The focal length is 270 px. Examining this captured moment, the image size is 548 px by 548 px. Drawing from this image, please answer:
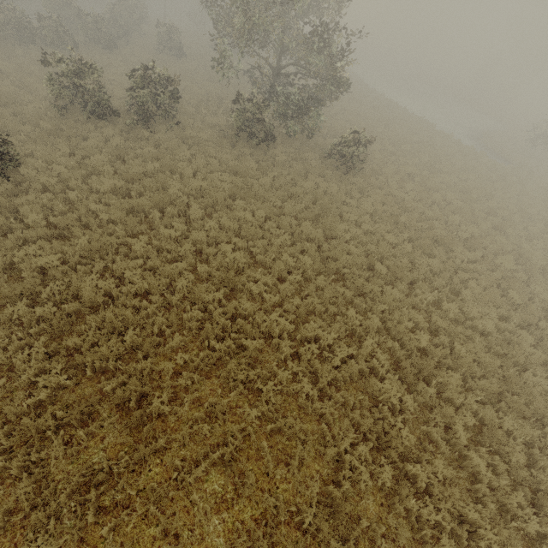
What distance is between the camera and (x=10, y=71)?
16.1 meters

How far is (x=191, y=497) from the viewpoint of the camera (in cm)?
511

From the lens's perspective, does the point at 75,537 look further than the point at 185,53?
No

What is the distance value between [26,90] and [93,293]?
16.1m

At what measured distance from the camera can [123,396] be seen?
5.78 meters

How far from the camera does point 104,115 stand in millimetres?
14422

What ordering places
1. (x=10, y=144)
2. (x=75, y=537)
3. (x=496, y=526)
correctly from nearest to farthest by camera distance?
1. (x=75, y=537)
2. (x=496, y=526)
3. (x=10, y=144)

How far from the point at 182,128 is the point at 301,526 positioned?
61.7ft

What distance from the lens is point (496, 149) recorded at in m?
29.2

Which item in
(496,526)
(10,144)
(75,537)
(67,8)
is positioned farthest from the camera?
(67,8)

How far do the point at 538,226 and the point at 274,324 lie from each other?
1846cm

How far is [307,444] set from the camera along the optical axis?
611 cm

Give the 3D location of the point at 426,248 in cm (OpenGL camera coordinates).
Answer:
(661, 109, -1185)

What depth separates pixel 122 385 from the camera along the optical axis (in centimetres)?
617

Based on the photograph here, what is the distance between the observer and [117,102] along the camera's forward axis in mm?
15773

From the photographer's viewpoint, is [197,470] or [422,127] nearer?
[197,470]

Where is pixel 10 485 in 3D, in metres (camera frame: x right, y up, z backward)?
(-4.55, -3.65, -4.73)

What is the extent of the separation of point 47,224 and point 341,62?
50.9 ft

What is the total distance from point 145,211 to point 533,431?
1378 centimetres

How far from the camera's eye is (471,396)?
7.57 meters

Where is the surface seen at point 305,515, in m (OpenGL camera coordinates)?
(0.55, -4.26, -4.82)

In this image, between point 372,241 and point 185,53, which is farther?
point 185,53
